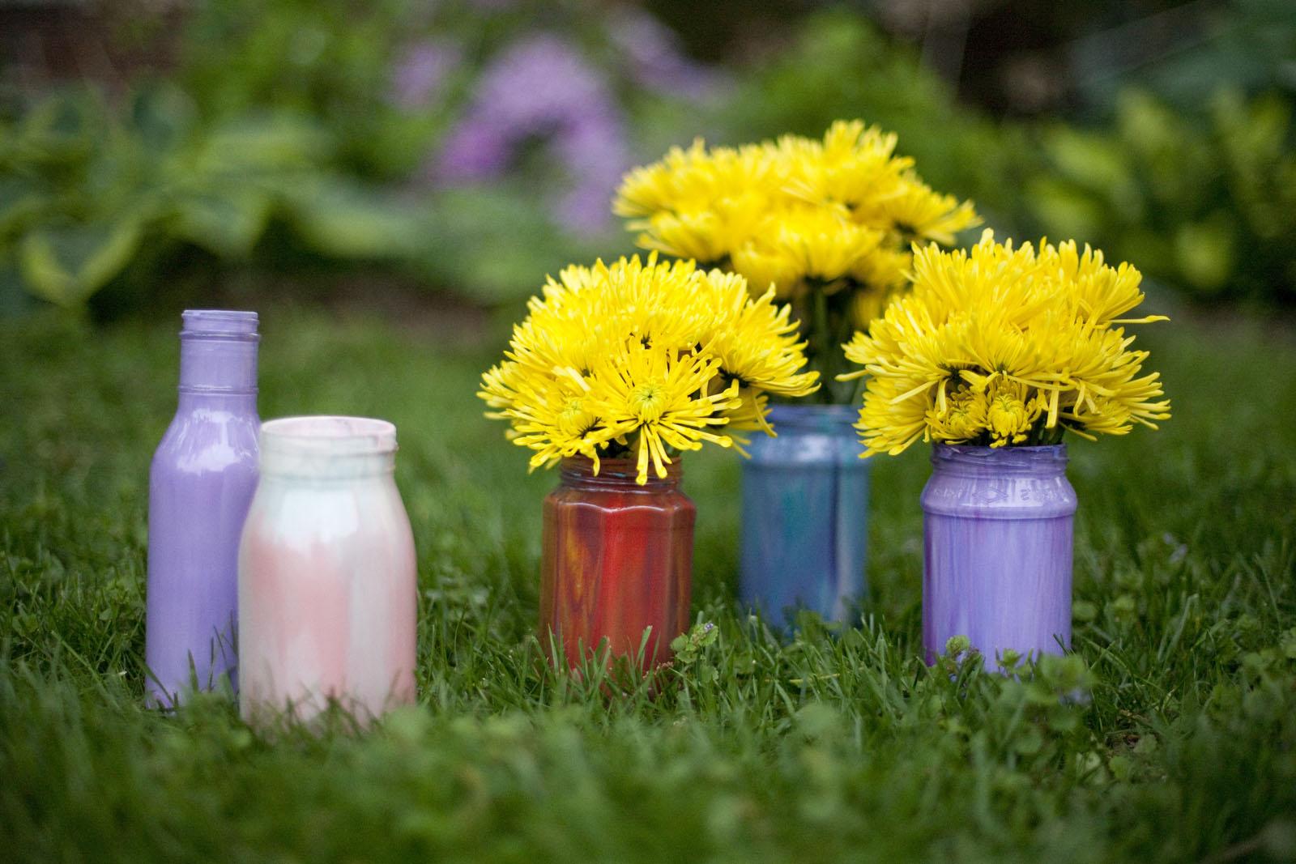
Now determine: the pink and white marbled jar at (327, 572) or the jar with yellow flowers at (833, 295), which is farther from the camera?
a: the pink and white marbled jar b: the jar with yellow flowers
b
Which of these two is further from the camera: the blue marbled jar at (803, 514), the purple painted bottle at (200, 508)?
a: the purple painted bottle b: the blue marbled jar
b
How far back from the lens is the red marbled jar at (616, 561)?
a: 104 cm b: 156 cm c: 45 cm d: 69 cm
d
